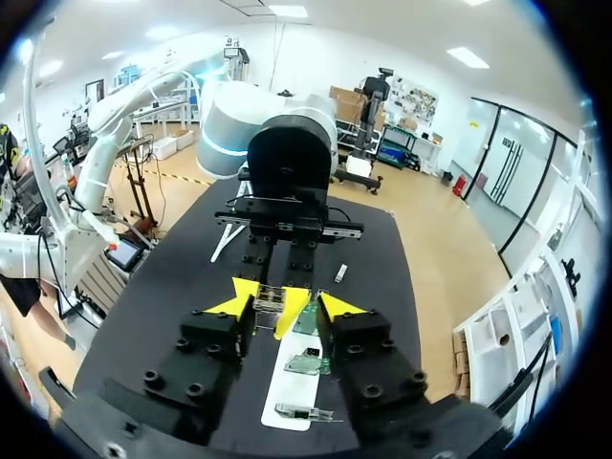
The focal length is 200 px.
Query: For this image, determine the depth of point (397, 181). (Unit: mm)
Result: Estimated at 2970 mm.
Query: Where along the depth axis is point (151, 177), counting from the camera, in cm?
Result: It's roughly 208.6 cm from the lens.
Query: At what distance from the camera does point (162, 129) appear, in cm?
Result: 352.3 cm from the camera.
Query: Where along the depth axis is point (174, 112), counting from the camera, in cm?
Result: Close to 379.5 cm.
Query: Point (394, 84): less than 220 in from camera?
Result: Yes
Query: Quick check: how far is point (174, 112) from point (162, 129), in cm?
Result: Around 66.1 cm, point to point.
